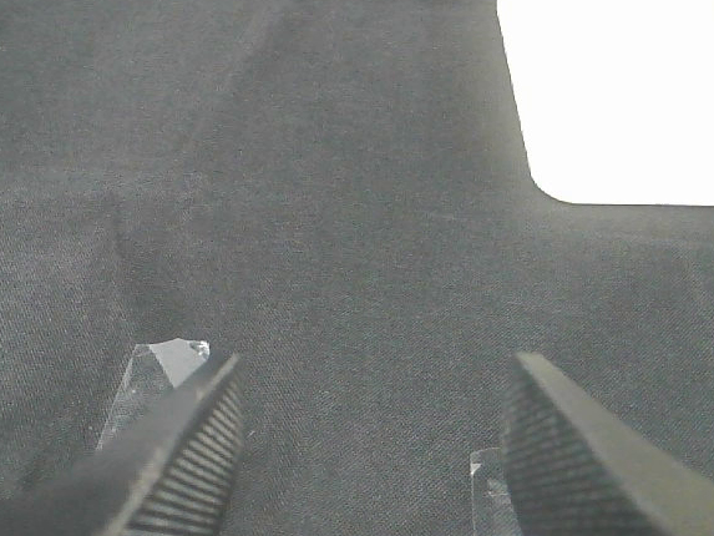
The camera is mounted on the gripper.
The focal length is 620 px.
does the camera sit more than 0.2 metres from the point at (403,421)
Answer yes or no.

yes

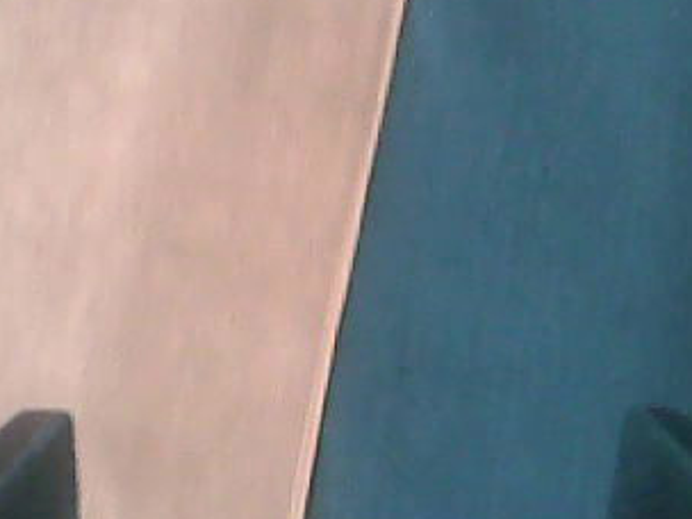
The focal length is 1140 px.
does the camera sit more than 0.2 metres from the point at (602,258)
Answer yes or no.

yes

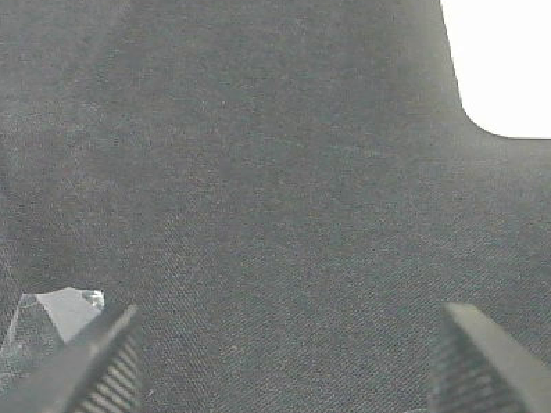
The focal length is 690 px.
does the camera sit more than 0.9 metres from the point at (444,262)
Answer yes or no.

no

